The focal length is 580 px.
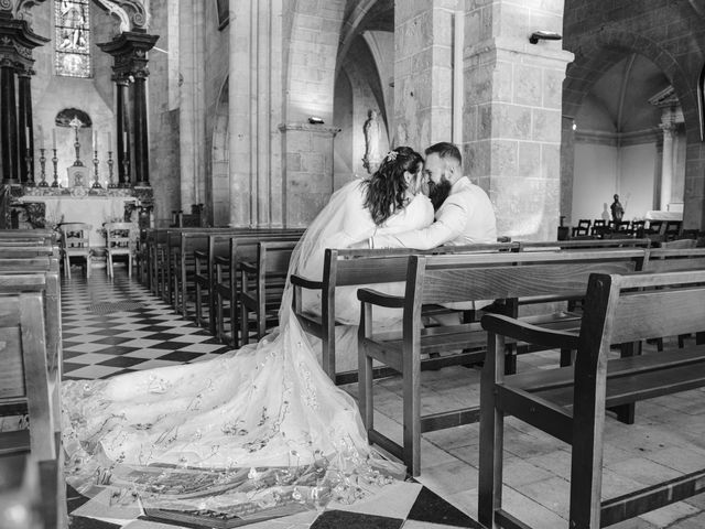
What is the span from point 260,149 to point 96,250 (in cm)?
463

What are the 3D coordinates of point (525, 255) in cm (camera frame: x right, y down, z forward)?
(81, -4, 275)

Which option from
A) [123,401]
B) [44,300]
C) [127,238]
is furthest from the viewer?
[127,238]

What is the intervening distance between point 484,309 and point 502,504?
177 centimetres

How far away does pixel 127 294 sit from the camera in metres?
8.61

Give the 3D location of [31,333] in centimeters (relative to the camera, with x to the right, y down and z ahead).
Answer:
(-67, 14, 121)

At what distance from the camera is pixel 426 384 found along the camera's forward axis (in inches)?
146

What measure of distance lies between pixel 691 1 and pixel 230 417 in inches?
500

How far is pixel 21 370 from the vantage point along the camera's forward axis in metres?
1.25

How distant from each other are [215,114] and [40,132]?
6844 millimetres

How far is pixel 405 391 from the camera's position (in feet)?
8.18

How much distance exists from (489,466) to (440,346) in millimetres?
860

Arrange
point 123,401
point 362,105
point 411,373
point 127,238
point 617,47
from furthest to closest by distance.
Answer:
point 362,105 → point 617,47 → point 127,238 → point 123,401 → point 411,373

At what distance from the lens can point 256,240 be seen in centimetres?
512

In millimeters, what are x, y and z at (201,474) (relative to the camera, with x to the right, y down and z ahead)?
(-614, 850, 2369)

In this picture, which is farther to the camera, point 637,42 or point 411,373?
point 637,42

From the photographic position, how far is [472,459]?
8.58 ft

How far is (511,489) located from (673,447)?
95 cm

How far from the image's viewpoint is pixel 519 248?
382 cm

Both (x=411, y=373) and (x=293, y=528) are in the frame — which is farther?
(x=411, y=373)

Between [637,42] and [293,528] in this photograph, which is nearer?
[293,528]

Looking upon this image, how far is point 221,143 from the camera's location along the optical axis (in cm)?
1612

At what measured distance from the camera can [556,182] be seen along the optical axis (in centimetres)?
534
